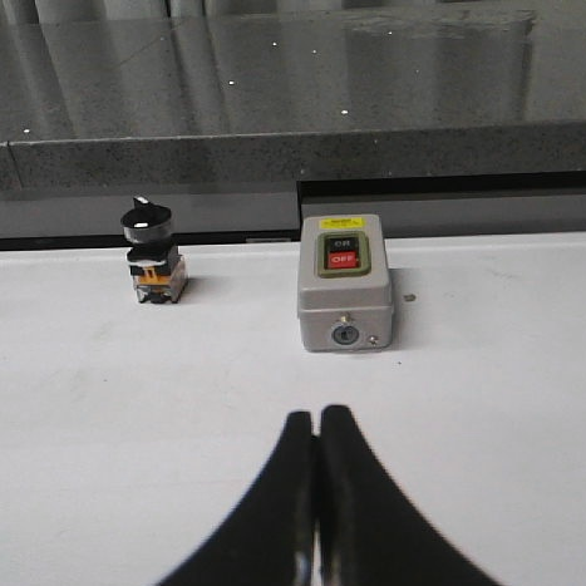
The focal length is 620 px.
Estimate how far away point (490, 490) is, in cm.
29.7
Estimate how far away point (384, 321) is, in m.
0.38
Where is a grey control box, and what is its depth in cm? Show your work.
Pixel: (344, 279)
Endpoints: (299, 285), (389, 281)
Apparent span = √((389 - 299)² + (285 - 281)²) = 90 px
Actual span ≈ 5.4 cm
Distance = focal length × actual span / apparent span = 620 × 5.4 / 90 = 37.2 cm
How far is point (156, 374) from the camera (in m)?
0.39
